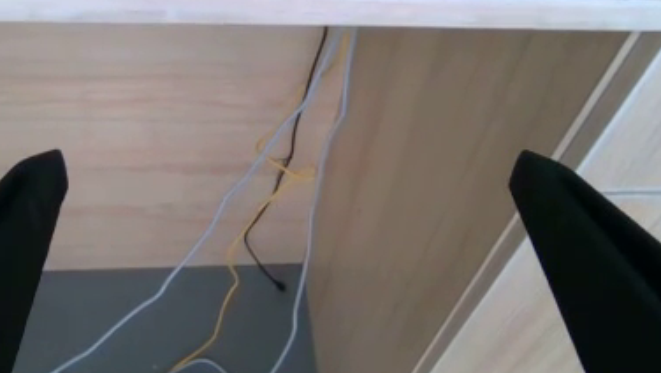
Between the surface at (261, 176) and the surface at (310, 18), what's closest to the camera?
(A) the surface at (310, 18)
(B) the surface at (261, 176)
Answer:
(A) the surface at (310, 18)
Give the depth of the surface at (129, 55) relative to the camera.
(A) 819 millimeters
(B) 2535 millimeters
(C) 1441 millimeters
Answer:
(A) 819 millimeters
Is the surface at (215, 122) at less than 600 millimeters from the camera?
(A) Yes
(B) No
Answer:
(B) No
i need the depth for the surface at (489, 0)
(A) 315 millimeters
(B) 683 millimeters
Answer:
(A) 315 millimeters
